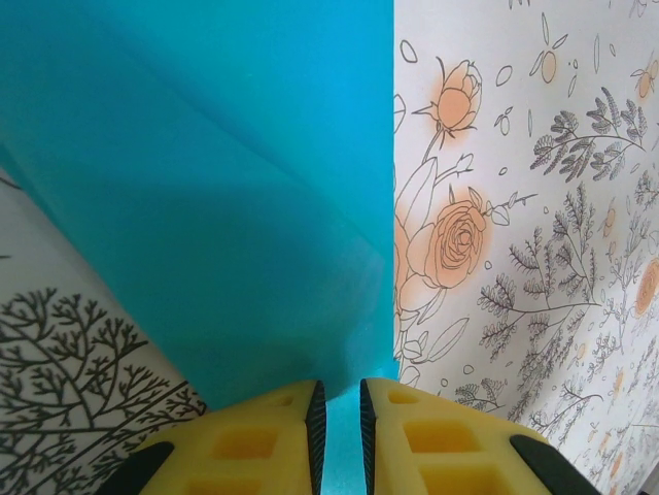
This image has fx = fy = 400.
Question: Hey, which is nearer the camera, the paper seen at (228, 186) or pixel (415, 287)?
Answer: the paper seen at (228, 186)

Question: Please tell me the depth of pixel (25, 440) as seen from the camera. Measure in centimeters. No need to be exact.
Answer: 6 centimeters

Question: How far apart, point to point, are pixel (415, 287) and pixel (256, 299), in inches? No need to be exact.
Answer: 2 inches

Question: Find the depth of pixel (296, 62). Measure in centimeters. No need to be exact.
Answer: 7 centimeters

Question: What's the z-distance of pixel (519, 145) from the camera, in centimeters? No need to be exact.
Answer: 13 centimeters

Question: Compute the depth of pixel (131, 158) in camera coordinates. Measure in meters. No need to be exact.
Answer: 0.06 meters

